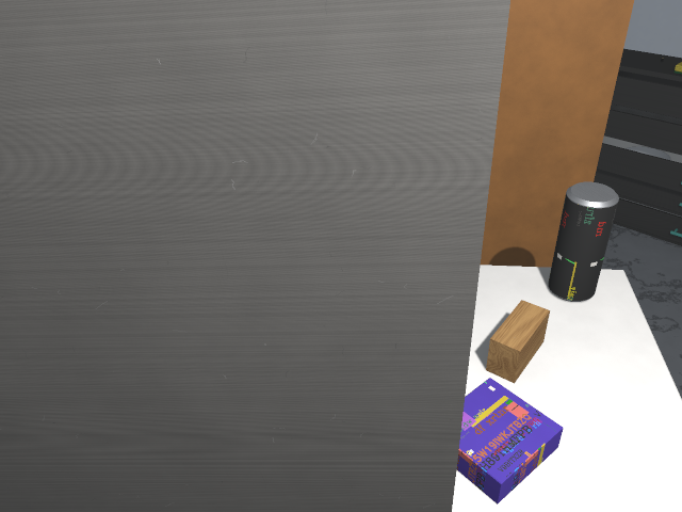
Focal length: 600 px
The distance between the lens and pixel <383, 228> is twenty-five centimetres.
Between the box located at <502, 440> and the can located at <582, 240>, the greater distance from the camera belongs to the can.
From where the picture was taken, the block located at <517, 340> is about sixty centimetres away.
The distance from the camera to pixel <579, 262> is sixty-eight centimetres.
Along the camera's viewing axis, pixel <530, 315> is sixty-three centimetres out.
